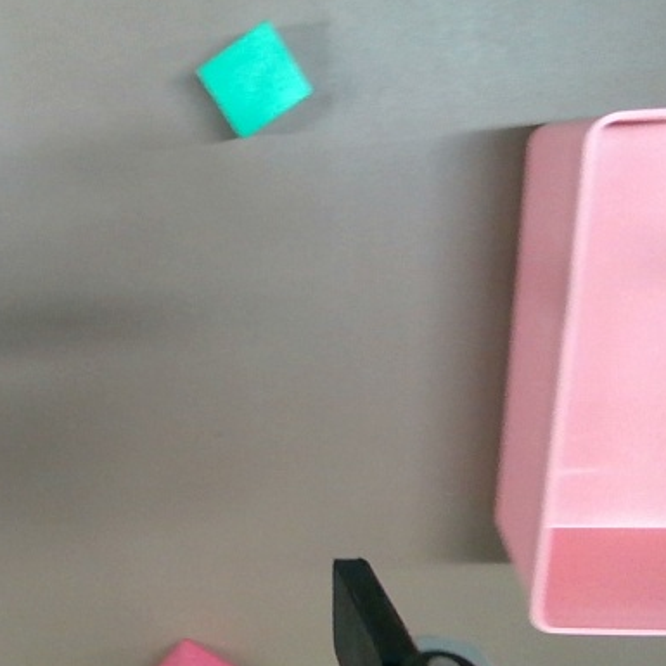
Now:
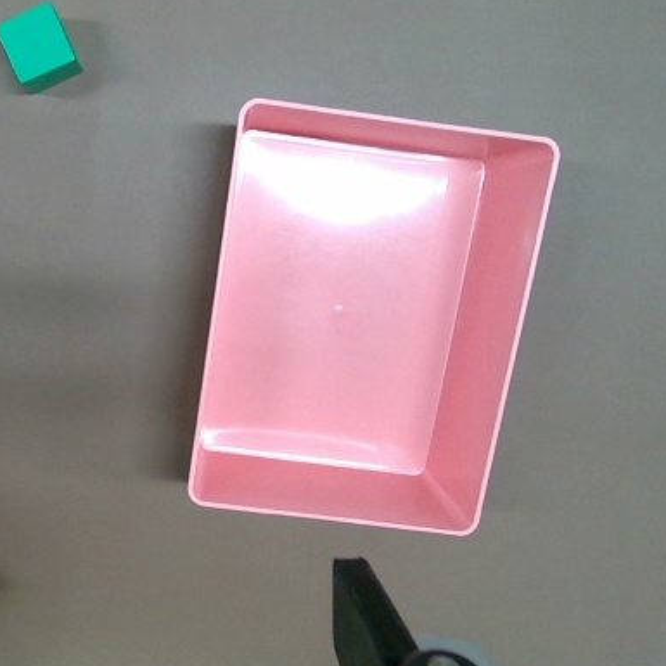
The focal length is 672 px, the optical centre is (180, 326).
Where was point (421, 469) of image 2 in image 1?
out of view
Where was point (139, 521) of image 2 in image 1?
[430, 610]
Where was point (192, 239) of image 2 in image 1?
[475, 283]
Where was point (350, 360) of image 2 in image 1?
out of view
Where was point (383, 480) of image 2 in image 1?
out of view
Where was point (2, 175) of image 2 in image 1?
[219, 244]
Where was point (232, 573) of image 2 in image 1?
[551, 655]
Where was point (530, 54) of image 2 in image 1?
out of view
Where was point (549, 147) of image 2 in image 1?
out of view
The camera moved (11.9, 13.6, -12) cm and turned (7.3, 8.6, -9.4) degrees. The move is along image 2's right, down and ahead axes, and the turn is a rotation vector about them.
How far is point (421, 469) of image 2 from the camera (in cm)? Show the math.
Same point in image 1: out of view, so can't triangulate
Depth by eye ≈ 64.0 cm
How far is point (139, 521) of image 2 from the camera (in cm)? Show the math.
Same point in image 1: (430, 610)
Lens distortion: small
Without the rotation = (430, 610) rotated by (-7.3, -8.6, 9.4) degrees = (276, 734)
Disparity in y = 734 − 521 = 213 px
Pixels from centre = 734 − 326 = 408 px
Depth = (focal length × move down − pixels from centre × move ahead) ÷ disparity = (672 × 13.6 − 408 × (-12)) ÷ 213 = (9139.2 − (-4896)) ÷ 213 = 14035.2 ÷ 213 = 65.9 cm
